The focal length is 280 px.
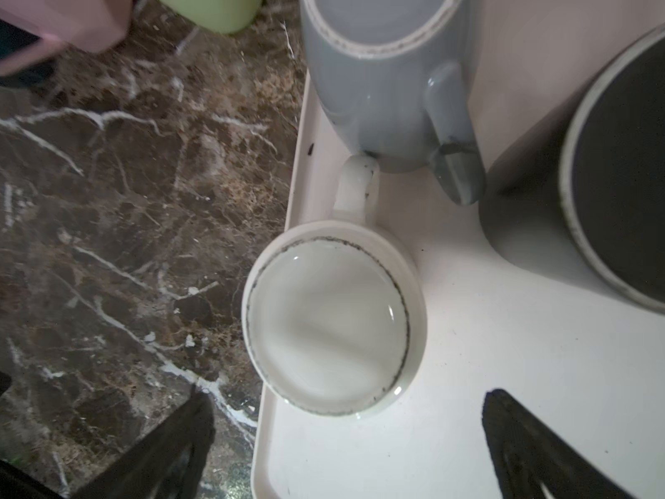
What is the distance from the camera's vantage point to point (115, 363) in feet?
0.853

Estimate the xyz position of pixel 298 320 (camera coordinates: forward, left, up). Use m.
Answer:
(0.117, 0.014, -0.027)

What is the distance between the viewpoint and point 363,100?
0.333 feet

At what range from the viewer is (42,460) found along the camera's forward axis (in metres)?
0.293

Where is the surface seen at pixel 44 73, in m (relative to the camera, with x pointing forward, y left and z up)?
(0.257, 0.248, 0.143)

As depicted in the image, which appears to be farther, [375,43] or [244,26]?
[244,26]

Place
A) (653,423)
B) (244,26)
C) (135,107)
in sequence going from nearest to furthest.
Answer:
(653,423)
(244,26)
(135,107)

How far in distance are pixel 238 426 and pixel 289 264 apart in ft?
0.587

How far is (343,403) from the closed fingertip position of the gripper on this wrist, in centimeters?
2.1

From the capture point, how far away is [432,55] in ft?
0.274

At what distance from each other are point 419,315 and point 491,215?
8.1 centimetres

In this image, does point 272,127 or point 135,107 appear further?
point 135,107

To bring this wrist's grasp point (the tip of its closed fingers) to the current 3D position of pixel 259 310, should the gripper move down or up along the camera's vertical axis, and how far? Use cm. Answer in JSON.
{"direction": "up", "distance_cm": 2.5}

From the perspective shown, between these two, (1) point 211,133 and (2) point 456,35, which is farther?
(1) point 211,133

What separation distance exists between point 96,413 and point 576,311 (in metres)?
0.392

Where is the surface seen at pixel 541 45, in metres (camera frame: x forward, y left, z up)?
(0.154, -0.123, 0.112)

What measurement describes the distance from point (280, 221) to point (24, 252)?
26.2cm

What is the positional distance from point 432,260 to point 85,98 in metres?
0.312

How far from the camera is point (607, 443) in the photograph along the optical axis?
0.517 ft

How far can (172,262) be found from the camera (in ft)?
0.778

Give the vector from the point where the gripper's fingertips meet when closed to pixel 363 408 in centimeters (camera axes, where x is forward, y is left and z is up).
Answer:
(1.6, -0.7, -0.9)

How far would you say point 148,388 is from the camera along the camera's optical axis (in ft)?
0.827

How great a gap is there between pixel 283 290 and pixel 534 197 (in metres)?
0.100

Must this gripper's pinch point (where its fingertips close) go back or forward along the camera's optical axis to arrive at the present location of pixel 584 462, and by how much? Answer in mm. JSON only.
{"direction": "back", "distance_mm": 35}

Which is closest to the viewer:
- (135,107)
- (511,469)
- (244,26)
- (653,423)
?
(511,469)

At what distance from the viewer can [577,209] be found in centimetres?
7.7

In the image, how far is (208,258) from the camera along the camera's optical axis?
0.228 m
